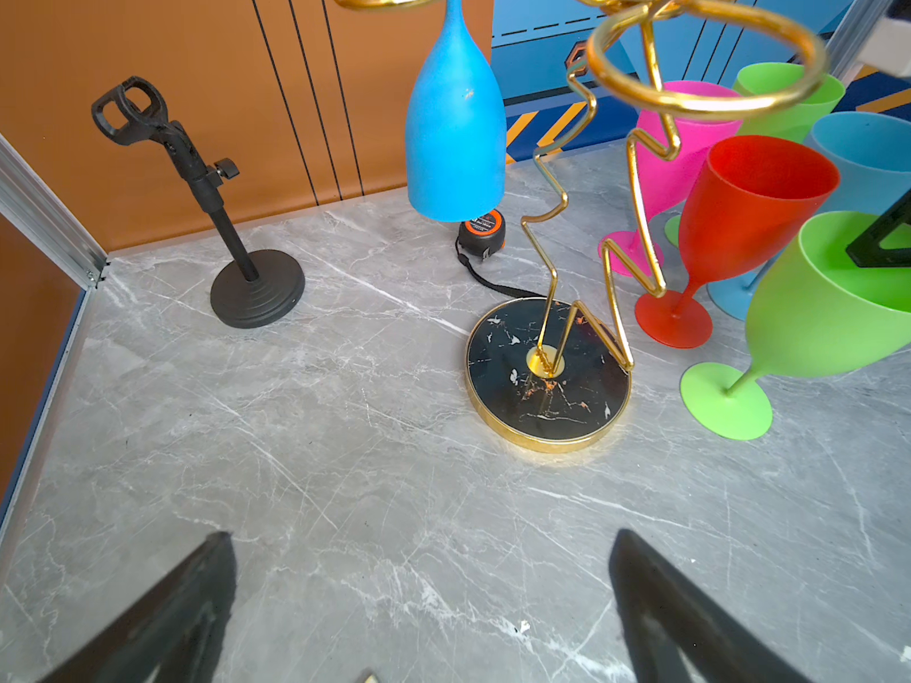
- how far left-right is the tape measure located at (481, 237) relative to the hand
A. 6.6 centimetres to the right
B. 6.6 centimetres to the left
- A. 6.6 centimetres to the right
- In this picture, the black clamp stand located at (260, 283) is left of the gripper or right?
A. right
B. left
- B. left
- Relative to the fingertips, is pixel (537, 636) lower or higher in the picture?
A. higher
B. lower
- B. lower
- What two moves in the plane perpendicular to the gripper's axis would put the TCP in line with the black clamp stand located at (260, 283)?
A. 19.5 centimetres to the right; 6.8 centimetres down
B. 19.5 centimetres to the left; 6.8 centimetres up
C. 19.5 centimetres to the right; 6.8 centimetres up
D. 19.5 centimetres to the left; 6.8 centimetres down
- D. 19.5 centimetres to the left; 6.8 centimetres down
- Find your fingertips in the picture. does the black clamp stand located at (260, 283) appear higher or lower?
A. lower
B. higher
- B. higher
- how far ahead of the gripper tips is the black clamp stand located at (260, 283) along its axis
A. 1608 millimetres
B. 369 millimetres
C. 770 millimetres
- B. 369 millimetres
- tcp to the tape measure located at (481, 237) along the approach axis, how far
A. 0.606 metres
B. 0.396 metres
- B. 0.396 metres
